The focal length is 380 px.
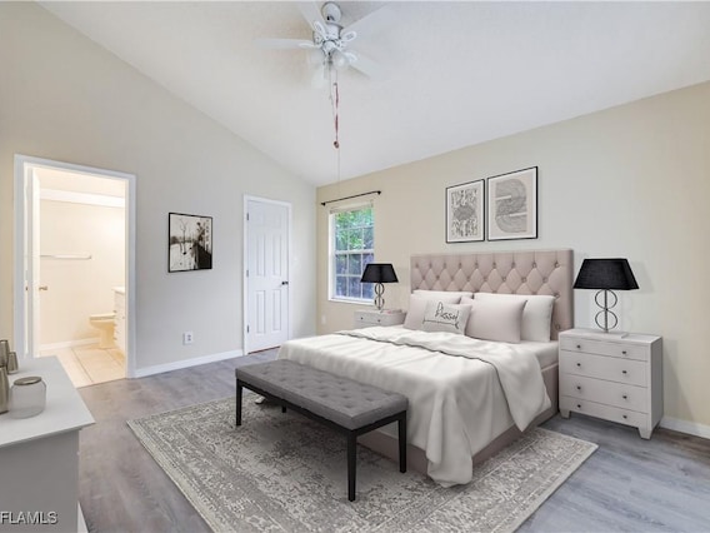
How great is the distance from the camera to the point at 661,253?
8.89 ft

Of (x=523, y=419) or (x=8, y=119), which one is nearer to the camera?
(x=523, y=419)

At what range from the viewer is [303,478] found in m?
2.11

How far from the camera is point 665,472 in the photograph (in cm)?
209

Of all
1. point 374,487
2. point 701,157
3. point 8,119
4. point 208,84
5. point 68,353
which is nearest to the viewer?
point 374,487

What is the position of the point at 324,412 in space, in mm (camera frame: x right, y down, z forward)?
(-159, 772, 2031)

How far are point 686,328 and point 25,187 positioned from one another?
17.8ft

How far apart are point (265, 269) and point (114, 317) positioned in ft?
7.47

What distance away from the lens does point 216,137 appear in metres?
4.75

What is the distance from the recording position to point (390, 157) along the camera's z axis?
15.0 feet

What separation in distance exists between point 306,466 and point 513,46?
10.2 ft

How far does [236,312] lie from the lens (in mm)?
4994

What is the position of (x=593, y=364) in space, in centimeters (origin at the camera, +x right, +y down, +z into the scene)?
(173, 71, 268)

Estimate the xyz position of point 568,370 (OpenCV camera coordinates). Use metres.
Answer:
(1.61, 0.79, 2.81)

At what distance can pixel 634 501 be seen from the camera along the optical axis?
1.84 m

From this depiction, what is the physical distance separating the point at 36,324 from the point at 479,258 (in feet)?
14.4

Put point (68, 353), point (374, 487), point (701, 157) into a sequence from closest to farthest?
1. point (374, 487)
2. point (701, 157)
3. point (68, 353)

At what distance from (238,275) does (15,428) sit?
3527mm

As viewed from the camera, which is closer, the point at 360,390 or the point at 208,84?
the point at 360,390

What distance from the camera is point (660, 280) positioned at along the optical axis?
272 centimetres

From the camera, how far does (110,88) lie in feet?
12.9

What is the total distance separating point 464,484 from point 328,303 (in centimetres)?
394

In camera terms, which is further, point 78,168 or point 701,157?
point 78,168
